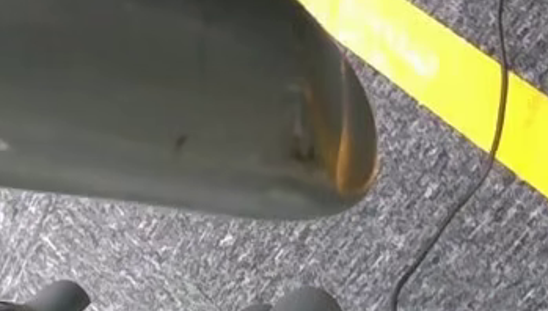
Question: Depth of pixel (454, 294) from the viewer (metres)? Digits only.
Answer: 0.585

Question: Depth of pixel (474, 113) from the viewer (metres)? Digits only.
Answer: 0.572

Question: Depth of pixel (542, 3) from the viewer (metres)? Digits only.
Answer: 0.550

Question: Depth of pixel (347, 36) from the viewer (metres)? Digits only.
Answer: 0.615

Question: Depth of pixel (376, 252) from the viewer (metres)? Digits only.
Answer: 0.613

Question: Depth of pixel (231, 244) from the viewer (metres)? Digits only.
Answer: 0.679

